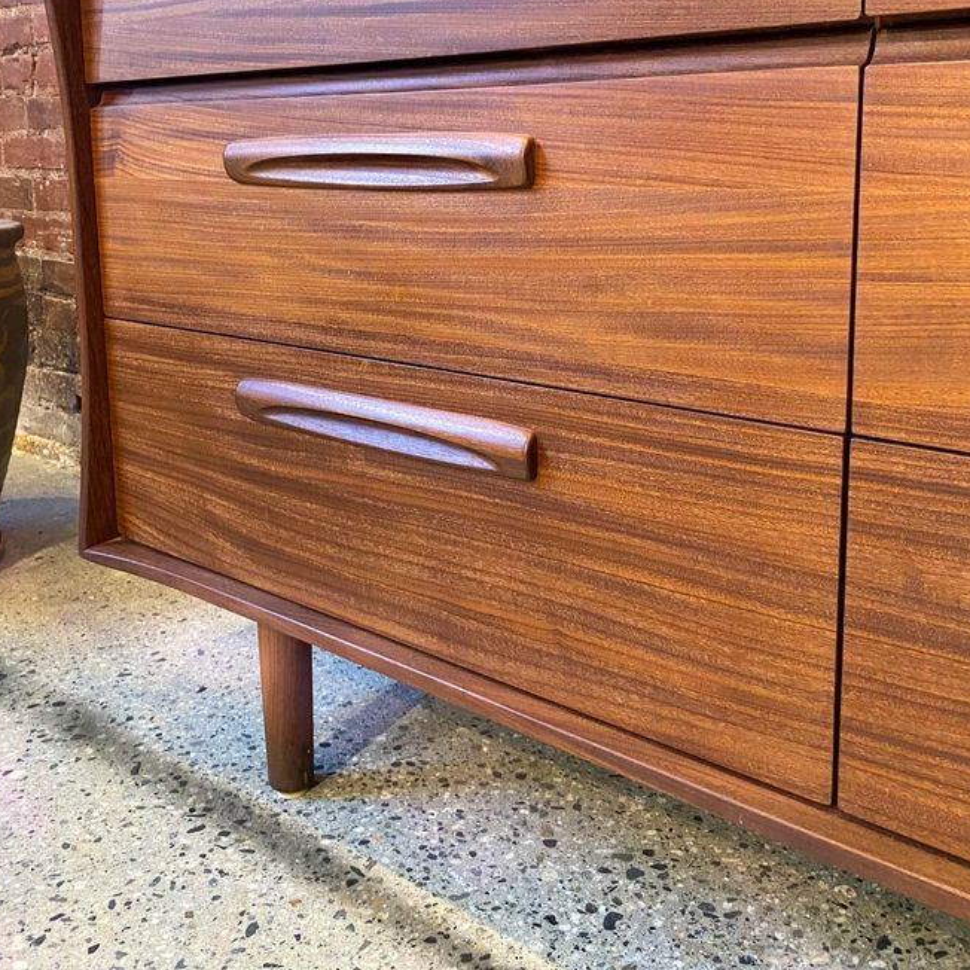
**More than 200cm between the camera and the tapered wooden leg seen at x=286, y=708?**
no

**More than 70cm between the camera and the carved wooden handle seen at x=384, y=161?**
yes

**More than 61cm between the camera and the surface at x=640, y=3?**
yes

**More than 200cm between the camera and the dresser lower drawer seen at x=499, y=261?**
no

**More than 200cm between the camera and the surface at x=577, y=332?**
no

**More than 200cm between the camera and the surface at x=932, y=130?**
no

